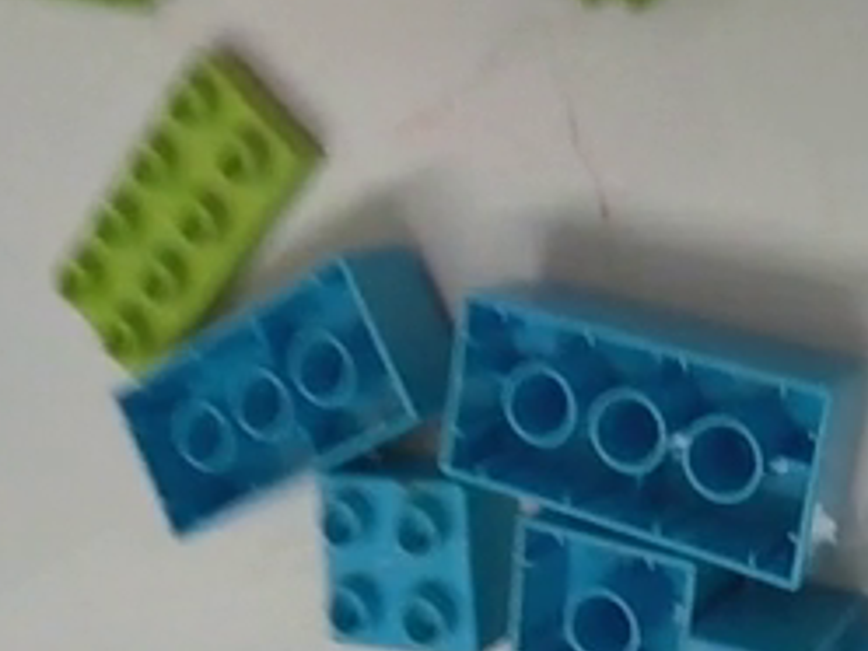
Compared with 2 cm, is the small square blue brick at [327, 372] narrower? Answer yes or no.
No

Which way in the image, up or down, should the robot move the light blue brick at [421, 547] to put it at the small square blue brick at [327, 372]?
up

